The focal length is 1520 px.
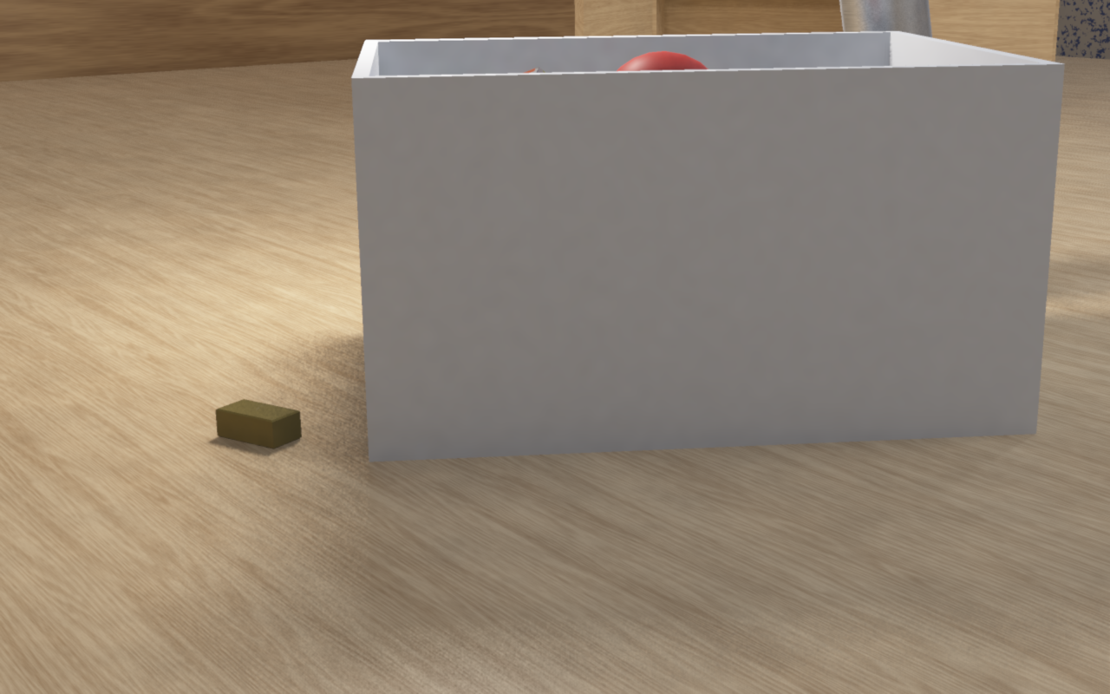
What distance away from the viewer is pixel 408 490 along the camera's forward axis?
833mm

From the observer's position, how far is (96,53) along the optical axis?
3338mm

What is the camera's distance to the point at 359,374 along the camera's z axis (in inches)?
41.52

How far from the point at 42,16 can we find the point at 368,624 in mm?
2896

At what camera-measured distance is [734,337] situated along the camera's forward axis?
88.1 cm

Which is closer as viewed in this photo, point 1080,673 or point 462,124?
point 1080,673

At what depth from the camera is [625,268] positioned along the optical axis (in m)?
0.864

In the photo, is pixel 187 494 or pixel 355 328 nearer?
pixel 187 494

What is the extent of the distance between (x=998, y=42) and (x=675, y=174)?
5.848 ft

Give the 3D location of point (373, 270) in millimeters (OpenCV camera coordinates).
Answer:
(-102, -43, 850)

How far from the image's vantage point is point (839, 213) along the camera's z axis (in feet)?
2.845

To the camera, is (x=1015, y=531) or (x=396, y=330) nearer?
(x=1015, y=531)

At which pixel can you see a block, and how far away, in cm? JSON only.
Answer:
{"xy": [258, 423], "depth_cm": 90.4}

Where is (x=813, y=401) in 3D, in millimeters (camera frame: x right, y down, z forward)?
(153, 32, 896)

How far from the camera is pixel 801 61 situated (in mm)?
1135

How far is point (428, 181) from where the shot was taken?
2.756ft

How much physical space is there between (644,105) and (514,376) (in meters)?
0.171

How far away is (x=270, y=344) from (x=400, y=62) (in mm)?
230
